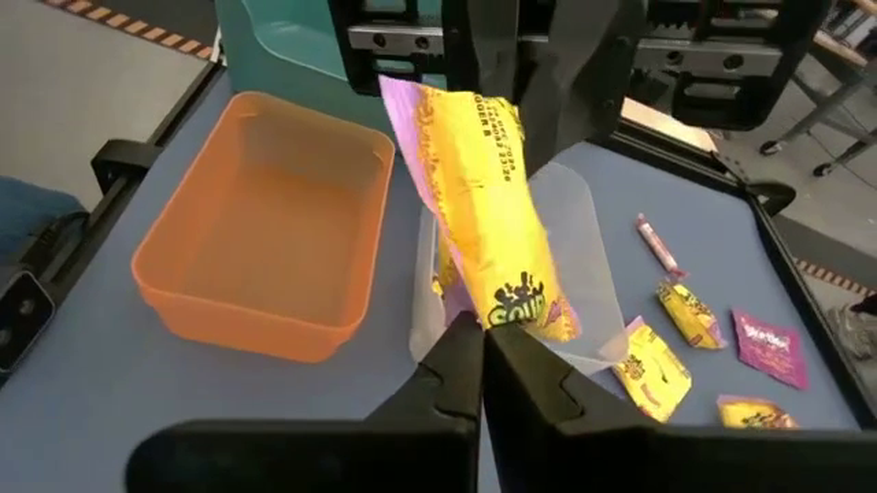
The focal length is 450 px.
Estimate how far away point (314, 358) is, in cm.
28.8
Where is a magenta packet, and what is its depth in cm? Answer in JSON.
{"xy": [772, 354], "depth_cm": 47.8}
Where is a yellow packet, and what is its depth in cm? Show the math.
Location: (692, 315)
Opposite edges: (670, 282), (714, 349)
Apparent size = sqrt((714 - 670)^2 + (349 - 282)^2) = 80 px
True size ≈ 7.6 cm
Distance = focal length * true size / apparent size = 450 * 7.6 / 80 = 42.8 cm
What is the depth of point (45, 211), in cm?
26.7
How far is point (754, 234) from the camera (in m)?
0.630
